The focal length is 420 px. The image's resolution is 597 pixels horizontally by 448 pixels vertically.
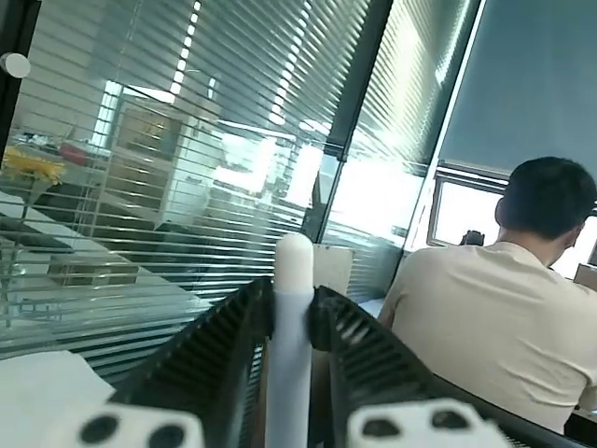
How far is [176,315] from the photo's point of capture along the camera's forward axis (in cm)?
94.6

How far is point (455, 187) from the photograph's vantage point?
230.6cm

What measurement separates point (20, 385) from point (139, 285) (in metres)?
0.305

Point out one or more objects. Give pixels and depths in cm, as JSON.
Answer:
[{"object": "white pen", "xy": [292, 280], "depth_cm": 13.1}]

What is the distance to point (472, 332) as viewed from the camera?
0.861 m

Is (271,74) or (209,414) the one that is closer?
(209,414)

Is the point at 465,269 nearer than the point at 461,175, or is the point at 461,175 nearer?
the point at 465,269

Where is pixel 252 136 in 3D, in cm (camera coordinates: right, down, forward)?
(-13.2, -21.4, 102.6)

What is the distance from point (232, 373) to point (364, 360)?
30 mm

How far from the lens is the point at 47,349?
0.696m

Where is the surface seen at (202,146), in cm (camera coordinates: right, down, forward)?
(-22.2, -16.8, 90.2)

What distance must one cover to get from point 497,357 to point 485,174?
1.566 metres

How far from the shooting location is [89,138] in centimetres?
69.0

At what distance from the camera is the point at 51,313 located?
70.6 cm

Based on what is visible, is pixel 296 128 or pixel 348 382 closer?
pixel 348 382

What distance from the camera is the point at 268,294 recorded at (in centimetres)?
13.1

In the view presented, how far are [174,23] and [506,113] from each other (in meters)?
1.916

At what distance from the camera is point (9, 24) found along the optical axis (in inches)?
20.63
